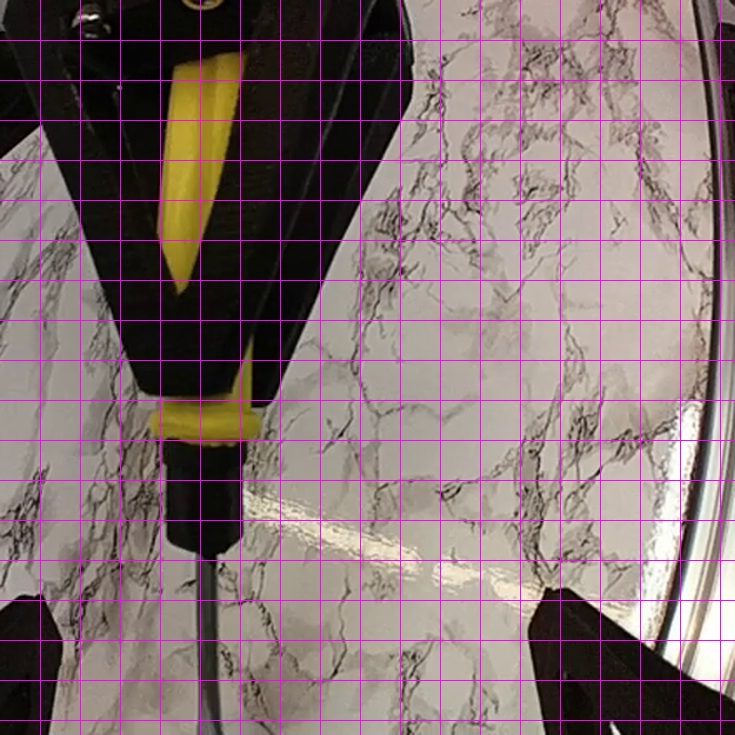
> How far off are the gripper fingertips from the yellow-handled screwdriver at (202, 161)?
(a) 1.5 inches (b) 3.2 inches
b
